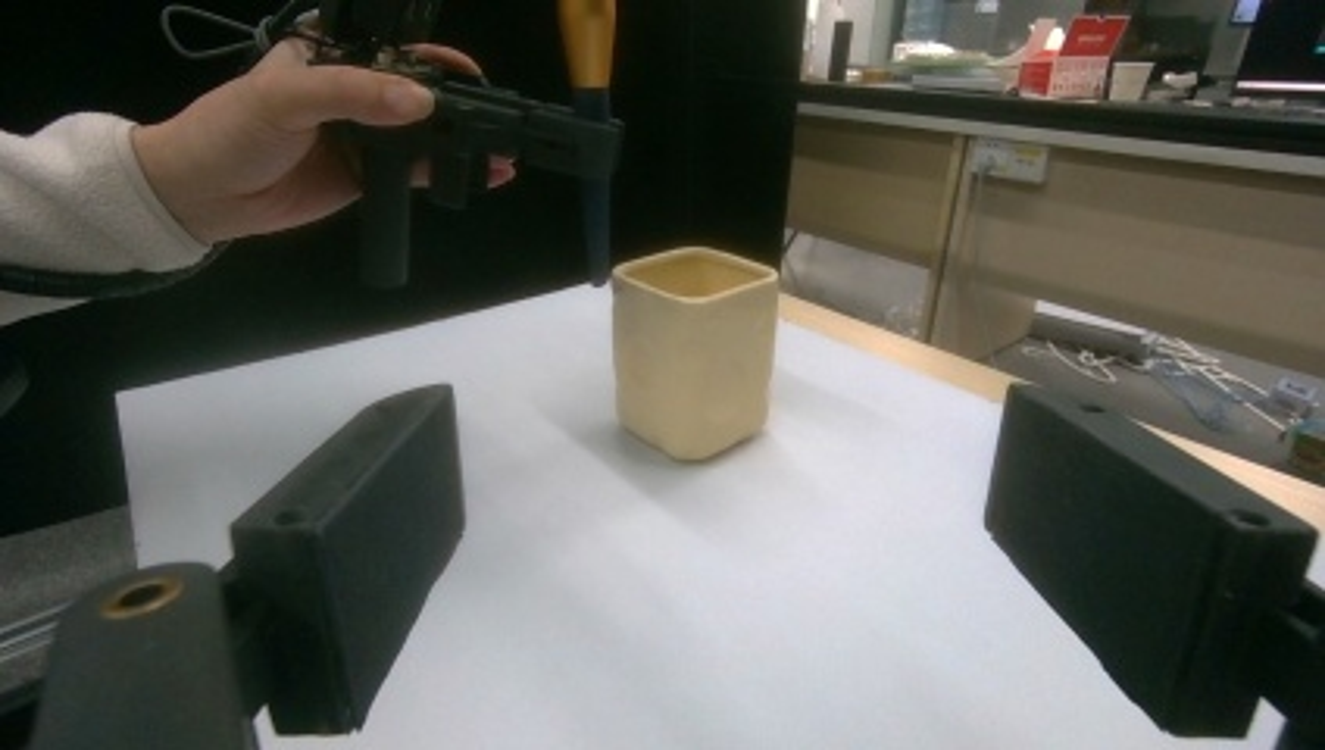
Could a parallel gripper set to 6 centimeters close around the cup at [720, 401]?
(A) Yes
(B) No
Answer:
B
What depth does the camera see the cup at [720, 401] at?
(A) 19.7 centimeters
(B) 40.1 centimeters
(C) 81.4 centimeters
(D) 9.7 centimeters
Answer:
B
